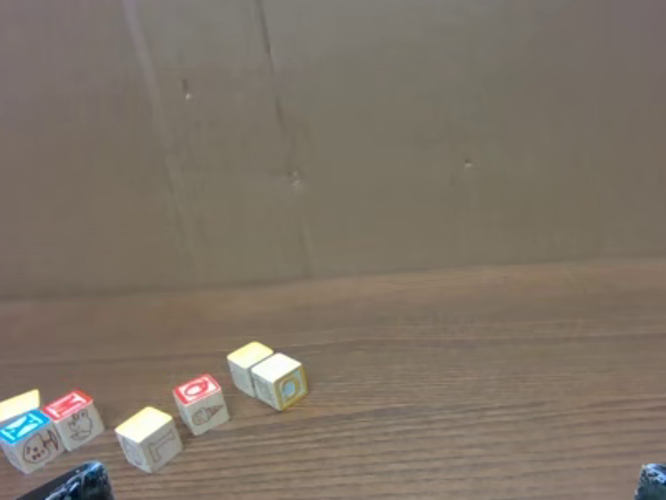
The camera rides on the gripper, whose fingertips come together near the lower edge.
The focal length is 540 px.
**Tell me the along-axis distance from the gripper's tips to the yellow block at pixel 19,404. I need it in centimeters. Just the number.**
27.7

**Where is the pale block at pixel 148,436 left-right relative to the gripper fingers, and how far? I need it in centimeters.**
left by 15.5

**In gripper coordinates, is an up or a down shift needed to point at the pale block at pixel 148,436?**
down

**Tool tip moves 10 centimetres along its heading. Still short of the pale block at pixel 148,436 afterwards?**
Yes

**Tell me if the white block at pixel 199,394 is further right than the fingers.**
No

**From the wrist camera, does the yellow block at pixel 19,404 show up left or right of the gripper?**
left

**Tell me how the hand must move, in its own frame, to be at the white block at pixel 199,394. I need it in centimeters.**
left by 13.1, then down by 16.6, then forward by 26.6

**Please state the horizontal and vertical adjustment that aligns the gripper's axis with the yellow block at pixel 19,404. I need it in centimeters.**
left by 28.2, then down by 18.5

